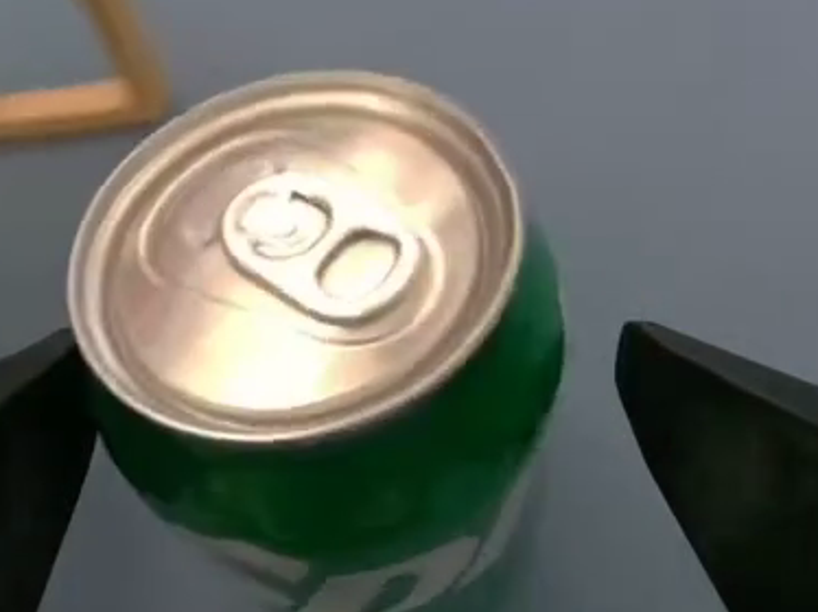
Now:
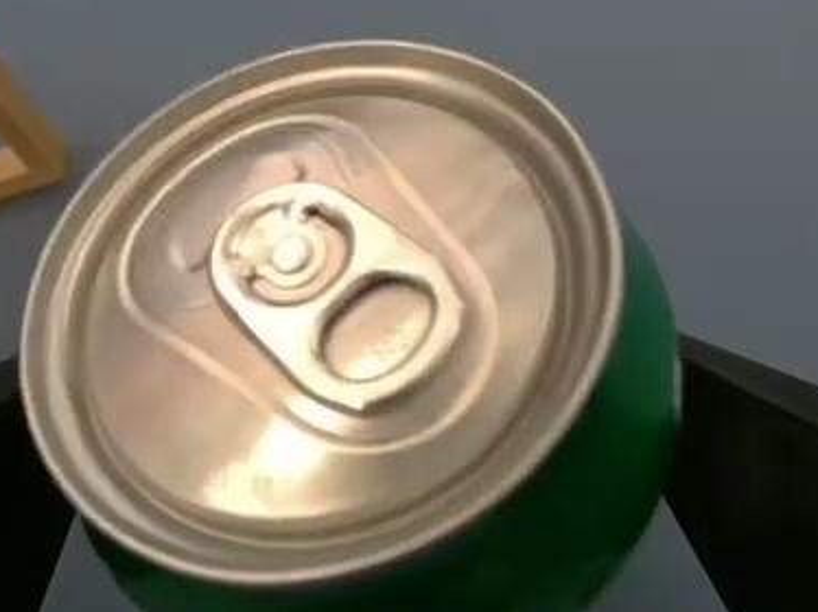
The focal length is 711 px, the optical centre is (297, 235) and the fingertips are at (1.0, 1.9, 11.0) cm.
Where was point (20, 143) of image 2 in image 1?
[131, 77]
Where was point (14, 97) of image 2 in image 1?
[132, 32]
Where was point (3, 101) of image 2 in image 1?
[123, 34]
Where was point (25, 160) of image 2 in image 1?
[131, 94]
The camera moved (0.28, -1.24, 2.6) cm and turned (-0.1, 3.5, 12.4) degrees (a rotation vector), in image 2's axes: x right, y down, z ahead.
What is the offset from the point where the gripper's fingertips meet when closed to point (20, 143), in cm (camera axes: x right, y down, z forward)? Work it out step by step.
In image 1: (131, 77)
Lens distortion: small
Corrected for the turn = (131, 77) rotated by (0.1, -3.5, -12.4) degrees = (54, 118)
Shift in x = 54 - 20 = 34 px
Pixels from centre = 54 - 297 = -243 px
Depth = (focal length * move right - pixels from centre * move ahead) / shift = (711 * 0.28 - (-243) * 2.6) / 34 = (199.08 - (-631.8)) / 34 = 830.88 / 34 = 24.4 cm
Right of the camera = (x - centre x) * depth / focal length = (20 - 297) * 24.4 / 711 = -9.5 cm
Down from the camera = (y - centre y) * depth / focal length = (143 - 235) * 24.4 / 711 = -3.2 cm
From the fingertips = (right, down, depth) - fingertips = (-9.5, -3.2, 24.4) - (1.0, 1.9, 11.0) = (-10.5, -5.1, 13.4) cm
Between the fingers? no
